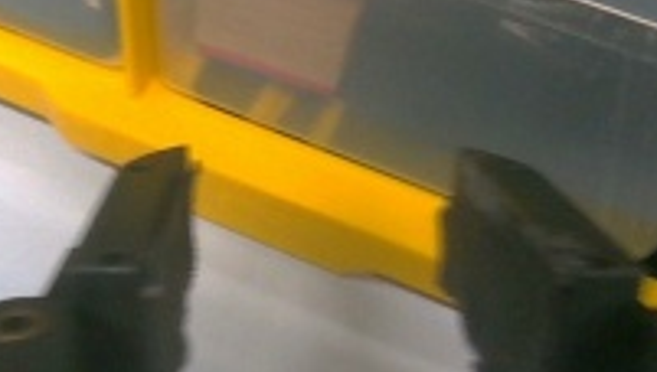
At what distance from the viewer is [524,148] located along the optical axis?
13.6cm

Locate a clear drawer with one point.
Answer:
[544,24]

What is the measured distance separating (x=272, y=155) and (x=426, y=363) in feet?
0.188

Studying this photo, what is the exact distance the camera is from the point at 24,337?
63 mm

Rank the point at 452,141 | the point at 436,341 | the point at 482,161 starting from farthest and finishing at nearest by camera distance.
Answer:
the point at 436,341 > the point at 452,141 > the point at 482,161

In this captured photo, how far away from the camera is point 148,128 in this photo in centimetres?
15.6

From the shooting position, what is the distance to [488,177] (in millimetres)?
97

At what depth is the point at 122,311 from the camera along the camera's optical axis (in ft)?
0.234

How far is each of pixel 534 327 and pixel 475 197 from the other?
2.2 cm

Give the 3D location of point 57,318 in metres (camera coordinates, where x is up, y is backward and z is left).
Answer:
(-0.013, -0.066, 0.026)

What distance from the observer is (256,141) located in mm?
158

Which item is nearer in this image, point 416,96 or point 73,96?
point 416,96

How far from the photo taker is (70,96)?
159mm

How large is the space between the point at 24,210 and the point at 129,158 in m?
0.031

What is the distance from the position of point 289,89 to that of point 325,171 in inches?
0.81

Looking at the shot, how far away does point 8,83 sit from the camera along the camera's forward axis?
0.166 m

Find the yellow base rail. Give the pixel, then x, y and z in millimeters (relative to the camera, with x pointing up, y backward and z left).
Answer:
[279,161], at (5, -156, 11)

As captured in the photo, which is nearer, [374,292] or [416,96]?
[416,96]

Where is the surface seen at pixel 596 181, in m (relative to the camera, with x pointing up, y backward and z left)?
(0.001, -0.136, -0.048)
